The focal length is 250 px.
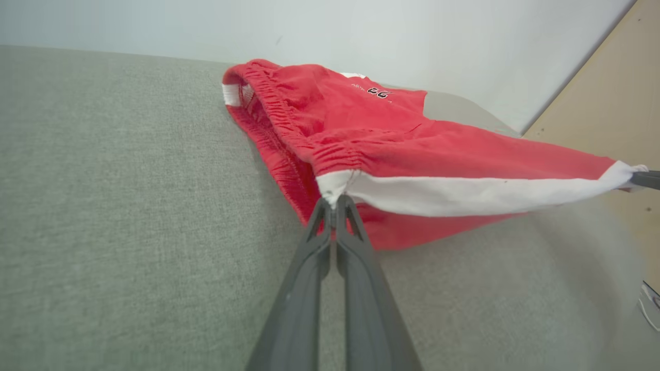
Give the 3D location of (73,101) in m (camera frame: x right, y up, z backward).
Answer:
(-0.209, 0.078, -0.192)

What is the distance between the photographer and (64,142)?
0.529 feet

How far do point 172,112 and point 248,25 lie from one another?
0.37 m

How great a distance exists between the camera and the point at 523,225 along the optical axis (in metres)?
0.28

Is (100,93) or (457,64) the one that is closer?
(100,93)

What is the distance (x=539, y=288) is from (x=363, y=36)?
599 mm

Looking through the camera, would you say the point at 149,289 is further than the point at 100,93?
No

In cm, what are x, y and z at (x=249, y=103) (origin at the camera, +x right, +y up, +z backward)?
(-7.5, 8.8, -23.1)

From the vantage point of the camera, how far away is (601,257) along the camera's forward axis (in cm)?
30.3

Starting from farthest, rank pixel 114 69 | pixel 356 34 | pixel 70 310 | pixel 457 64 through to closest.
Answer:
1. pixel 457 64
2. pixel 356 34
3. pixel 114 69
4. pixel 70 310

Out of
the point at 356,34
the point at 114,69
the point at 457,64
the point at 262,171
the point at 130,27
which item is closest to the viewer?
the point at 262,171

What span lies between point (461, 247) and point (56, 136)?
320mm

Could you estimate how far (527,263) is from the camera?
0.781ft

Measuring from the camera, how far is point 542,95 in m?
1.02

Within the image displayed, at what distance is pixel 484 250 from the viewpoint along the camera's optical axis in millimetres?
227

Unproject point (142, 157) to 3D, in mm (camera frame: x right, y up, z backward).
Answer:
(-131, 28, -171)

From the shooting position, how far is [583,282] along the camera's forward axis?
0.26 m

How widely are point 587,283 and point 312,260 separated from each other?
345 millimetres

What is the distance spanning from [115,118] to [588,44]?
1474 mm

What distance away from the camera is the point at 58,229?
4.92 inches

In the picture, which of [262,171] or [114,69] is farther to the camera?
[114,69]

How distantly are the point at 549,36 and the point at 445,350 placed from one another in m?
1.13

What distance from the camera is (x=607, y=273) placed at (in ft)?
0.95
